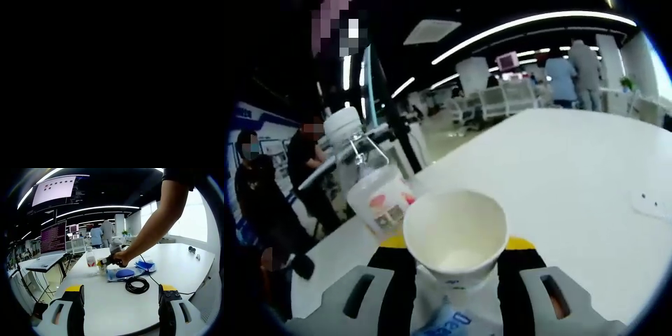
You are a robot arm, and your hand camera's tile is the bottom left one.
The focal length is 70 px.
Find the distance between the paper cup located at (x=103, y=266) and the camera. 44 centimetres
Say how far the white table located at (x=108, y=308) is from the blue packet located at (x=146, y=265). 33 centimetres
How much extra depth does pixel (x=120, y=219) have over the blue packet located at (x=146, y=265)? 522 centimetres
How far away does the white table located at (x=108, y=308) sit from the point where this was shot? 22 centimetres
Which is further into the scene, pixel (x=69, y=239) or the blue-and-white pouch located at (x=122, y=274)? Pixel (x=69, y=239)
